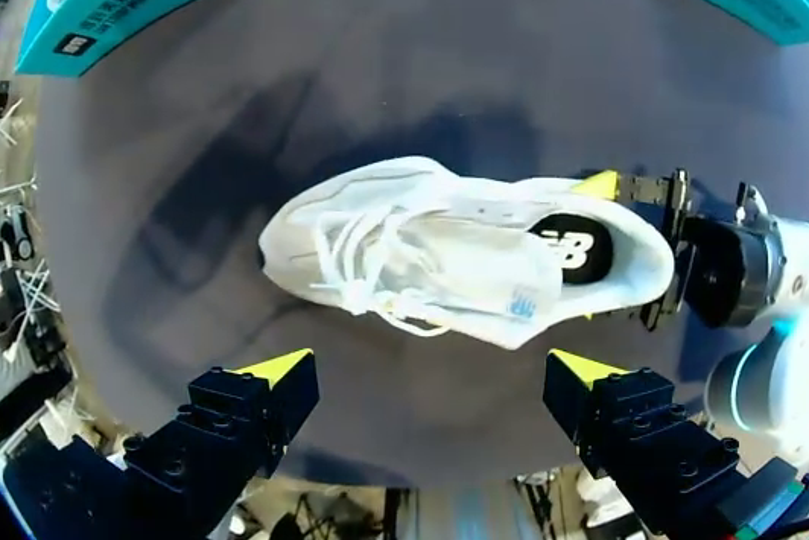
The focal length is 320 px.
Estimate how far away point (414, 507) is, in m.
0.583
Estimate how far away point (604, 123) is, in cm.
25.0
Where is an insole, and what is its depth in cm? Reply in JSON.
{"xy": [581, 241], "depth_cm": 23.4}
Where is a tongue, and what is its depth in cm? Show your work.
Position in the image: (481, 268)
Opposite edges: (393, 253), (561, 281)
Size in the image = √((561 − 393)² + (281 − 253)²) = 170 px
Actual size ≈ 9.4 cm
Depth = focal length × actual size ÷ size in the image = 320 × 9.4 ÷ 170 = 17.7 cm
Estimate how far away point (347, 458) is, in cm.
33.0
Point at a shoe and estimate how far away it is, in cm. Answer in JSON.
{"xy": [412, 242], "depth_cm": 18.0}
